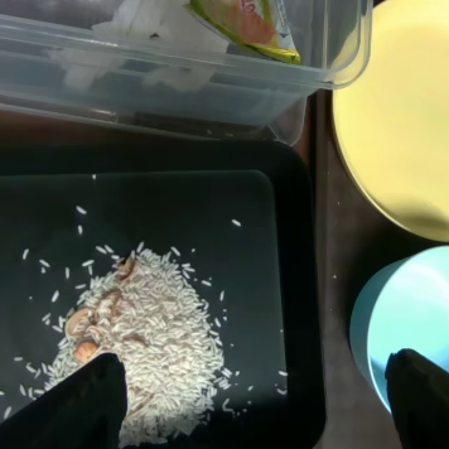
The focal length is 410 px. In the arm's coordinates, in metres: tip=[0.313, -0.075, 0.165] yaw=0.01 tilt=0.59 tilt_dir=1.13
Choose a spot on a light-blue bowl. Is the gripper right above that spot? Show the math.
Light-blue bowl: at (439, 308)
Going straight down, the gripper lands at: (174, 300)
Error right in the picture ≈ 0.187 m
Error up in the picture ≈ -0.008 m
Picture right, in the arm's axes = (cos(yaw), sin(yaw)) = (cos(0.01), sin(0.01)) = (1.000, 0.010)
Picture up, in the arm's axes = (-sin(yaw), cos(yaw)) = (-0.010, 1.000)
Move = error right × picture right + error up × picture up = 0.187 × (1.000, 0.010) + (-0.008) × (-0.010, 1.000) = (0.187, -0.006) m
New position = tip + move = (0.313, -0.075) + (0.187, -0.006) = (0.500, -0.081) m
Length of the move = √(0.187² + (-0.006)²) = 0.187 m
Lined up (within 0.02 m)? 0.187 ≥ 0.02, so no
